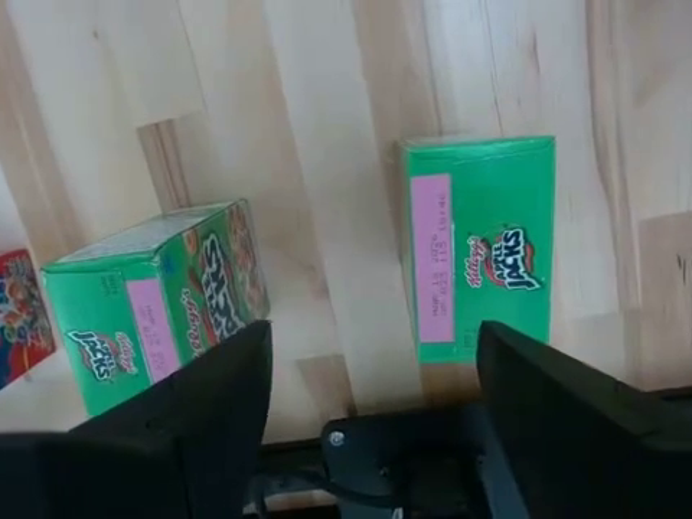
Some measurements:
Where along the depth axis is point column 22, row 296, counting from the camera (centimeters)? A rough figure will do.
I'd say 28 cm.

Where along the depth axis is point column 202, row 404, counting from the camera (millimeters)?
It's roughly 66 mm from the lens.

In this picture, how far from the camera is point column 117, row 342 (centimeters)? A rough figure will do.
It's roughly 16 cm from the lens.

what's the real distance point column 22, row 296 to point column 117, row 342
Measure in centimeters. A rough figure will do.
17 cm

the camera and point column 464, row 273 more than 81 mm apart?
yep

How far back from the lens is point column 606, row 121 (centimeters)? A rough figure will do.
24 cm or so.

